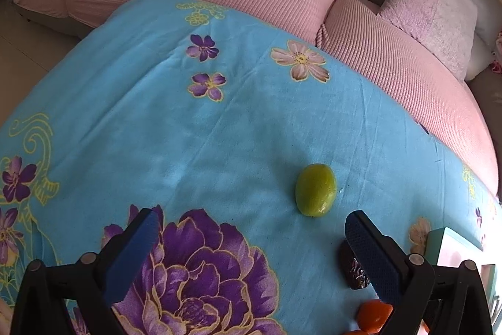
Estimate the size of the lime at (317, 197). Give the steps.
Real size ≈ 5.0 cm
Edges: (317, 163), (317, 217)
Size in pixels = 217 - 163 = 54 px
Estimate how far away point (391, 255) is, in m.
0.07
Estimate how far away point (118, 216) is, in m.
0.15
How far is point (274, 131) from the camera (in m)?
0.23
